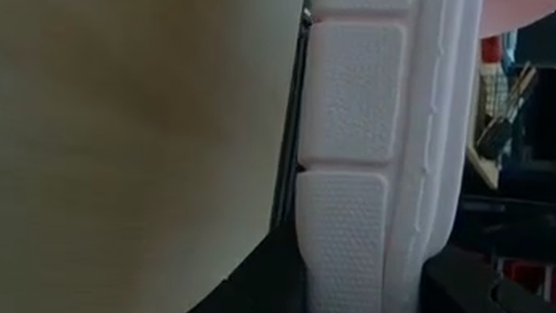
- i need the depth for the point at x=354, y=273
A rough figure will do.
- About 81 millimetres from the camera.
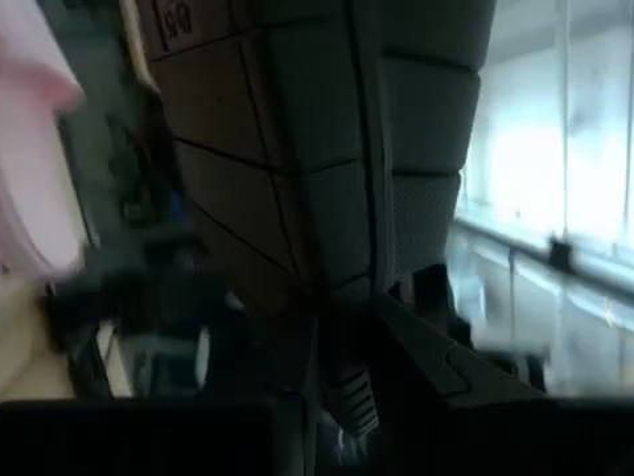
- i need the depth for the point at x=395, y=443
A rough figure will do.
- About 79 millimetres from the camera.
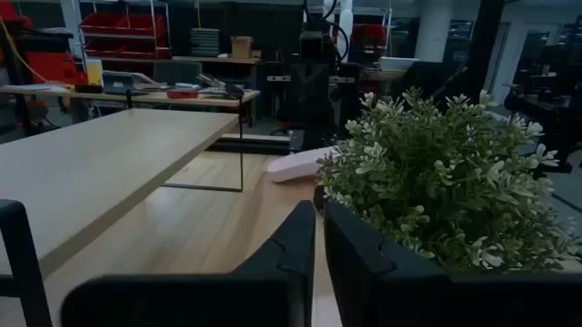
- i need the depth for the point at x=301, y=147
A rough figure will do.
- About 754 millimetres from the camera.
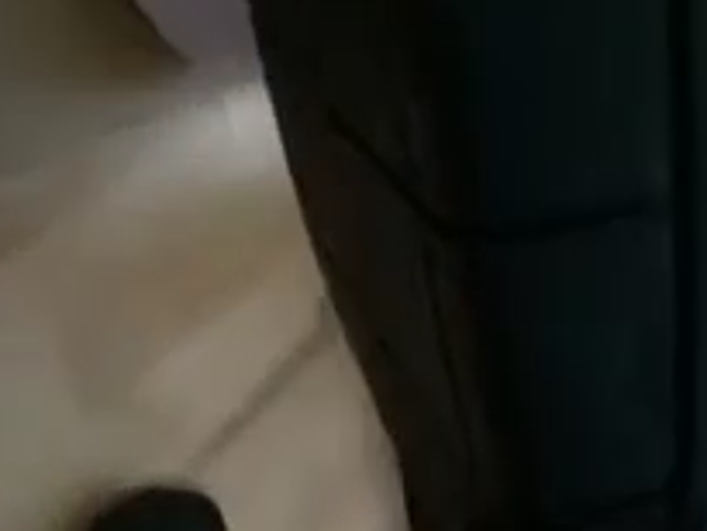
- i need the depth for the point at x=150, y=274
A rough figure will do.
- About 464 millimetres from the camera.
